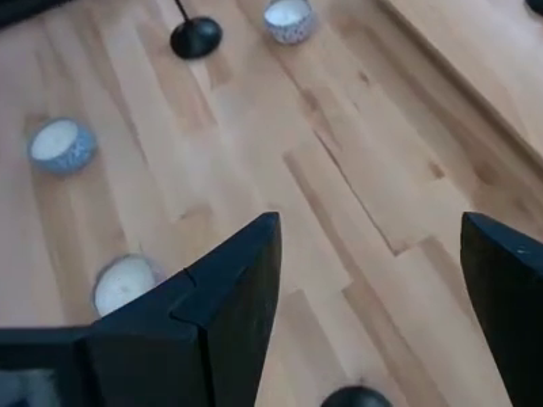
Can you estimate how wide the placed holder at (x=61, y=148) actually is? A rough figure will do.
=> roughly 6 centimetres
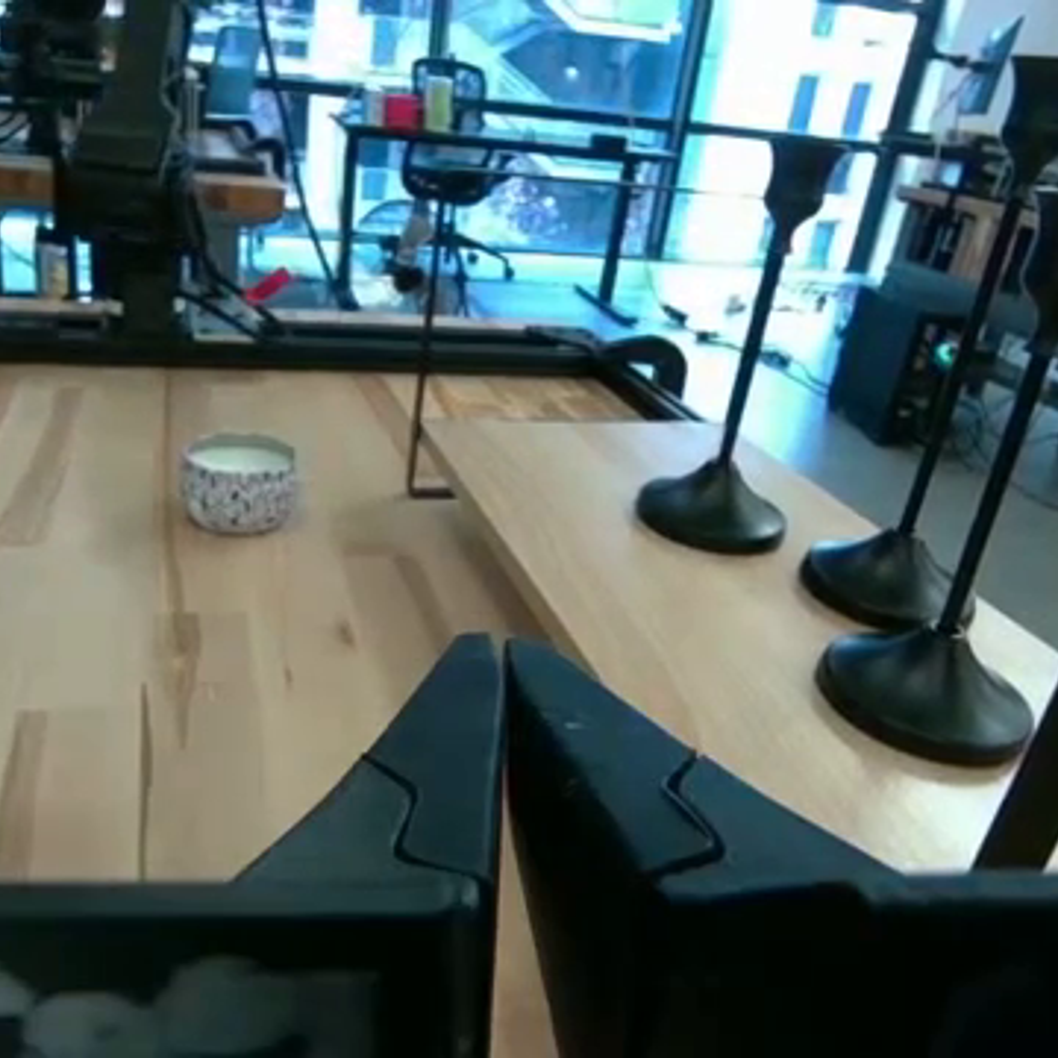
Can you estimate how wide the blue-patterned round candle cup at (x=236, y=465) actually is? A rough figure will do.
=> roughly 6 centimetres
